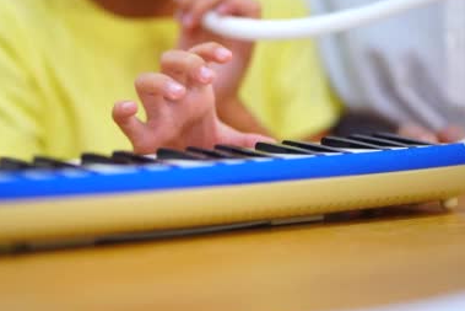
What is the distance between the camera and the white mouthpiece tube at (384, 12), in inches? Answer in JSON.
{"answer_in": 35.8}
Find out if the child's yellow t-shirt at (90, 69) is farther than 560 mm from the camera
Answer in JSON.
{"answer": true}
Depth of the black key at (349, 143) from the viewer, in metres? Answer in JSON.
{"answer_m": 0.846}
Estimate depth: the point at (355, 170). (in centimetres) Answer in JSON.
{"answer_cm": 80.8}
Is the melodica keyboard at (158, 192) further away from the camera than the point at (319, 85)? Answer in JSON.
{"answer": false}
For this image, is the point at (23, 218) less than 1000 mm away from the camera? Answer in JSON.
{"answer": true}
